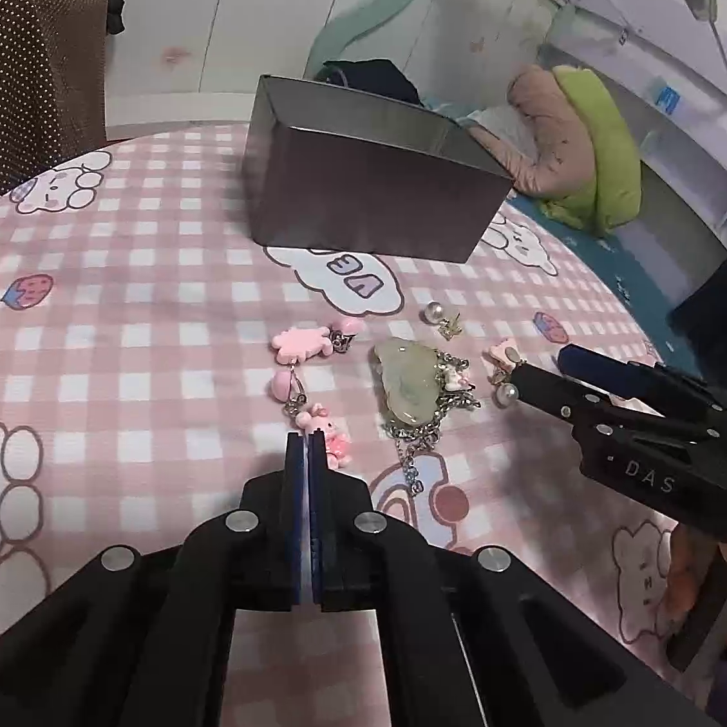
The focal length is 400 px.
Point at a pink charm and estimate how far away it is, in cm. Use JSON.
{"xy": [296, 344], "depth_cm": 16.5}
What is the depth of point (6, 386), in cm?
12.3
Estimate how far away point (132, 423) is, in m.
0.131
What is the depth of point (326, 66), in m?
1.153
